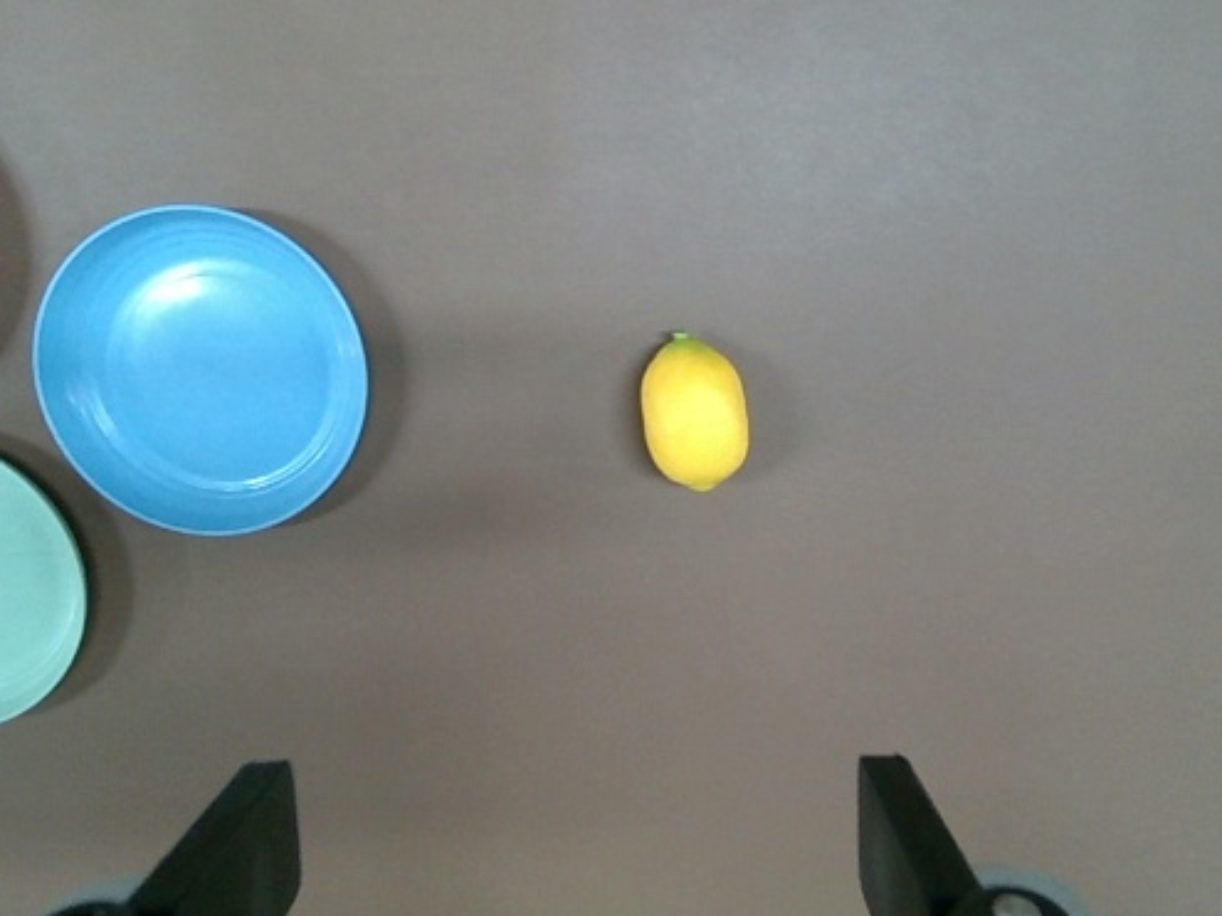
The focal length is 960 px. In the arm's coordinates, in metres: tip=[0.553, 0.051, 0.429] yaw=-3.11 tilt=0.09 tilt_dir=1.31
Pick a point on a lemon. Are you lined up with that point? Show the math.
Lemon: at (694, 401)
Where the gripper would land: (636, 379)
Offset right in the image ≈ 0.034 m
Offset up in the image ≈ -0.003 m
Image right, in the arm's axes = (cos(yaw), sin(yaw)) = (cos(-3.11), sin(-3.11)) = (-1.000, -0.032)
Image up, in the arm's axes = (-sin(yaw), cos(yaw)) = (0.032, -1.000)
Move = offset right × image right + offset up × image up = 0.034 × (-1.000, -0.032) + (-0.003) × (0.032, -1.000) = (-0.034, 0.002) m
Target = tip + move = (0.553, 0.051) + (-0.034, 0.002) = (0.519, 0.053) m
Distance to move = √((-0.034)² + 0.002²) = 0.034 m
Lined up (within 0.02 m)? 0.034 ≥ 0.02, so no
